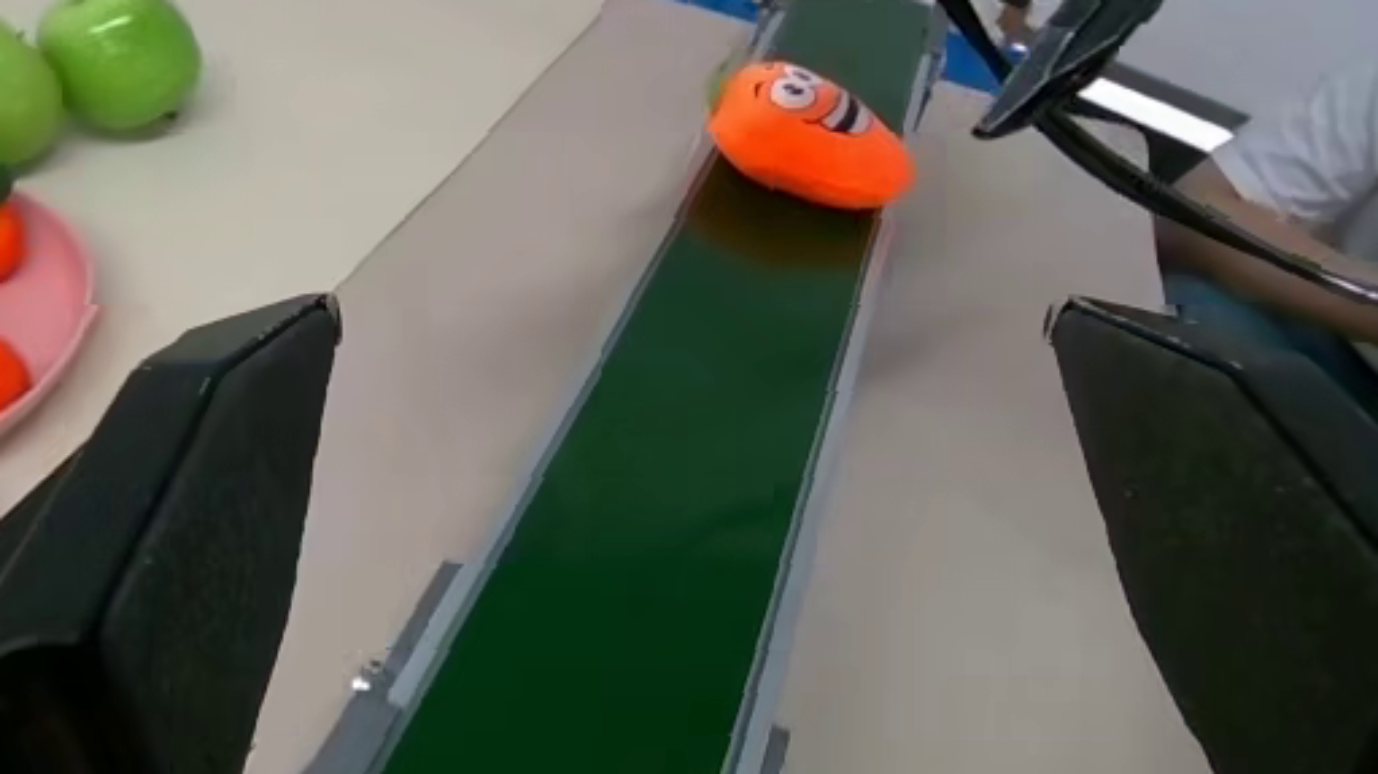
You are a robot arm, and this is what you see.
max dimension of the toy (cm): 8.7
the toy physical width (cm): 4.8
